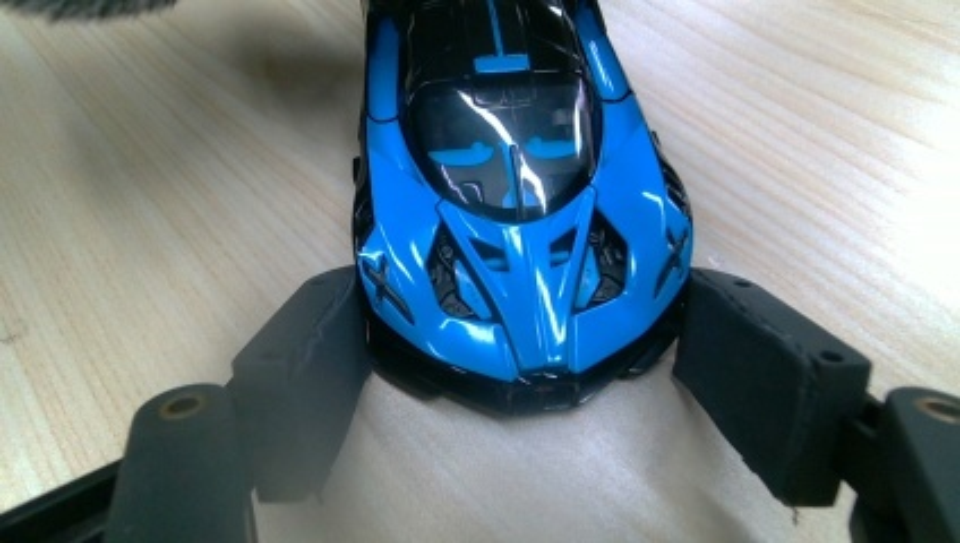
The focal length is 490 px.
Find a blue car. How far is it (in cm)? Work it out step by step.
Location: (524, 225)
Edge pixels: (354, 205), (687, 205)
Apparent size = 687 - 354 = 333 px
Physical size ≈ 5.8 cm
Depth = focal length × physical size / apparent size = 490 × 5.8 / 333 = 8.5 cm
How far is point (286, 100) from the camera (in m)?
0.15
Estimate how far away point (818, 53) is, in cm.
15.5
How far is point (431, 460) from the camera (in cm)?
9.5
